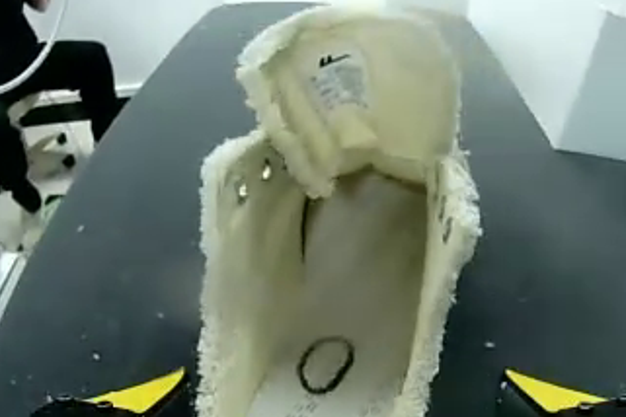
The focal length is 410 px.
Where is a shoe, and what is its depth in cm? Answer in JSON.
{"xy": [340, 227], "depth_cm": 24.4}
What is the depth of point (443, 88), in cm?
14.8
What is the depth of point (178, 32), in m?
1.354
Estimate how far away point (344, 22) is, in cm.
14.6
